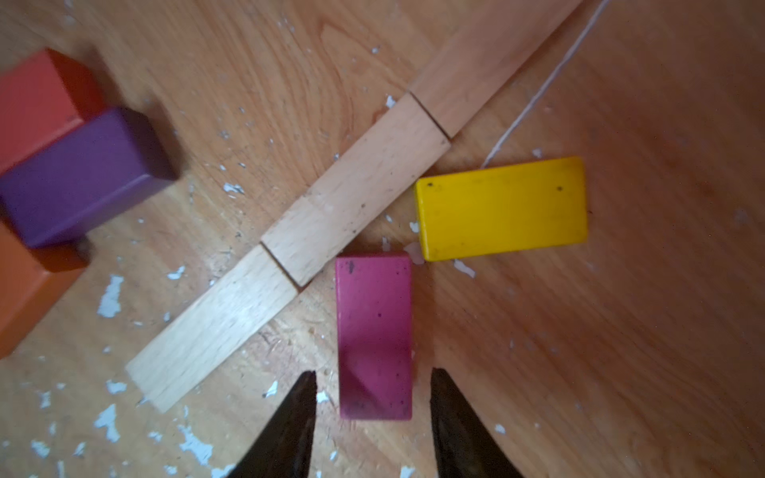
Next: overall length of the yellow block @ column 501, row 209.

approximately 0.061 m

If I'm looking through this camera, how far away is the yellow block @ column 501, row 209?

approximately 0.100 m

